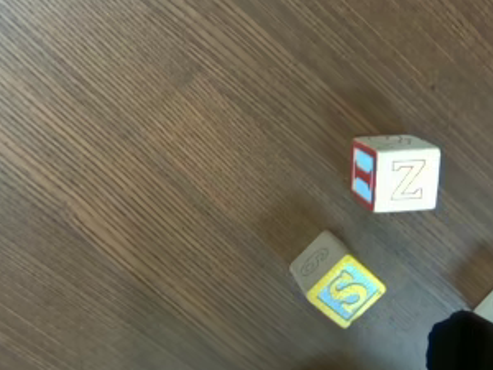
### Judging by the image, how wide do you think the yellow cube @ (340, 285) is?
4.0 cm

